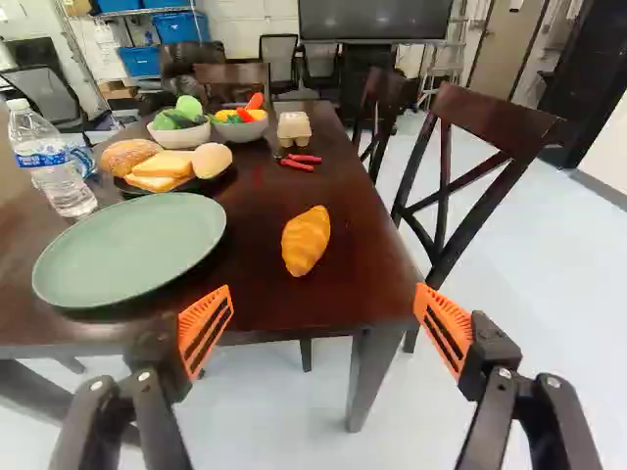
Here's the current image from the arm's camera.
Horizontally in the image, is the bottle on the left or the right of the croissant?
A) left B) right
A
Someone wants to drag the pale green plate at x=138, y=244 to the croissant. Do they drag it right or left in the picture?
A) right B) left
A
Looking at this image, is the croissant too wide for a gripper whose fingers open to 4 cm?
A) No B) Yes
B
